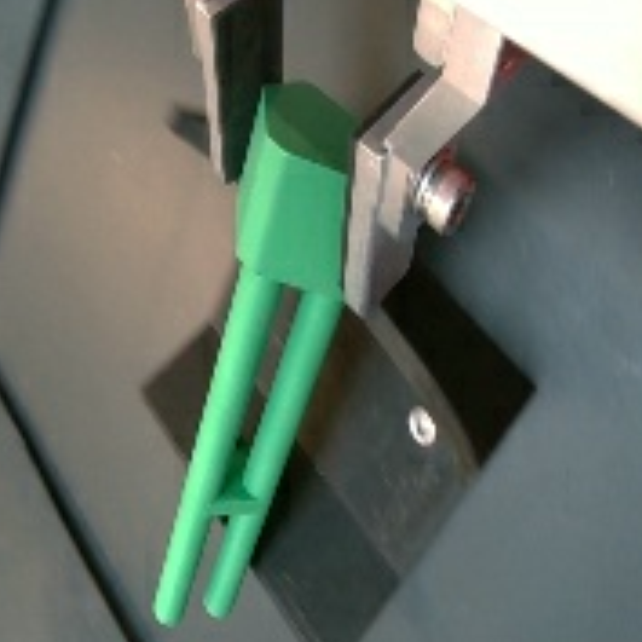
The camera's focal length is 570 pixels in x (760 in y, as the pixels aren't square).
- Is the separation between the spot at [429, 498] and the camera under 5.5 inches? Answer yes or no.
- no
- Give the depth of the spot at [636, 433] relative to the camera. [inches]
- The spot at [636, 433] sits about 7.4 inches away.
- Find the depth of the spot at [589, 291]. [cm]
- Somewhere near 19.1 centimeters.
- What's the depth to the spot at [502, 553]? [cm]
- It's roughly 21.2 centimeters from the lens.
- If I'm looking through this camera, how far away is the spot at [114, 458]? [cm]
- Roughly 31.4 centimeters.
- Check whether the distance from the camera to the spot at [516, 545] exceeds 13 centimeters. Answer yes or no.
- yes
